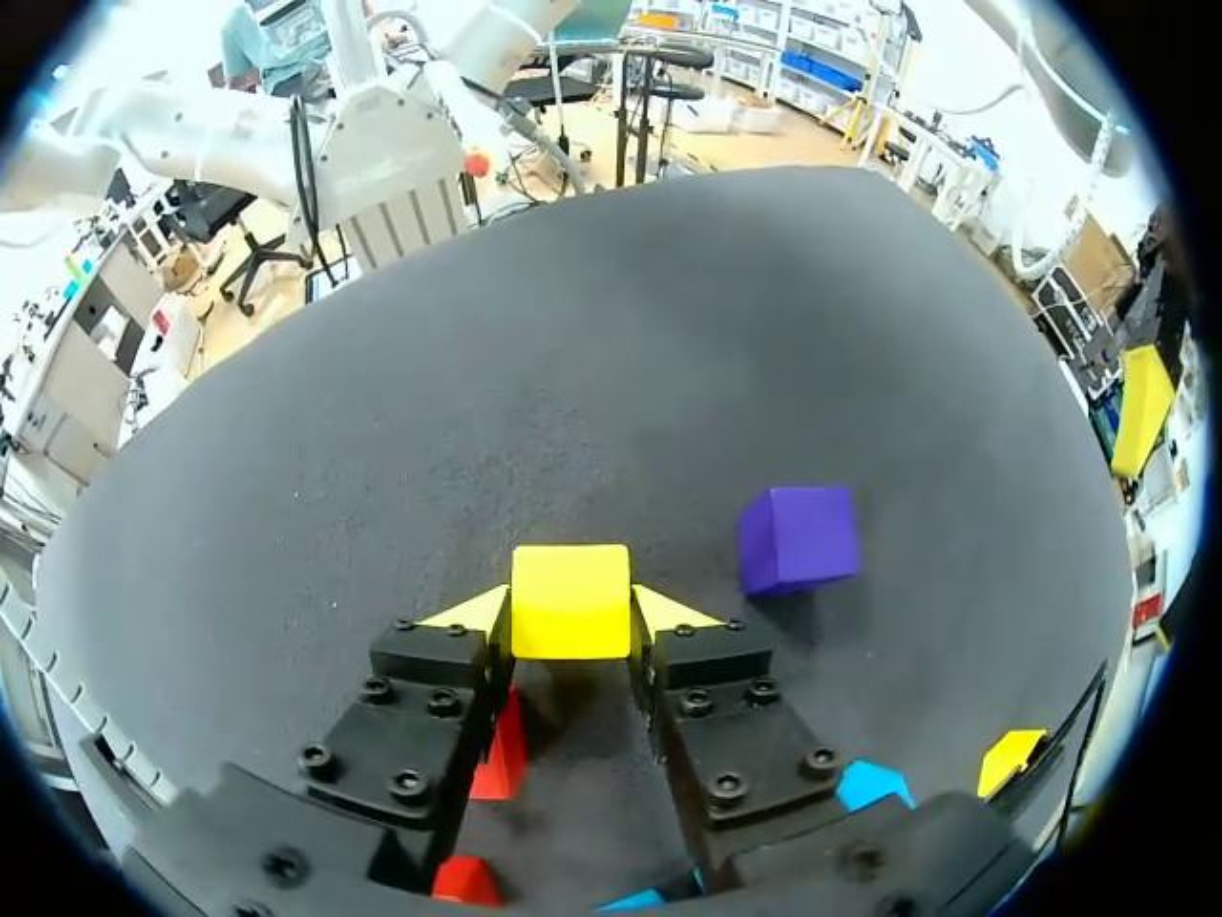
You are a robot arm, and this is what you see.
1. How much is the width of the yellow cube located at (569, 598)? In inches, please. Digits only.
1.2
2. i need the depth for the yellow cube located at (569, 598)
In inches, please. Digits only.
3.7
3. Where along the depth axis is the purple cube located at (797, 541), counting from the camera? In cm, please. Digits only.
10.4
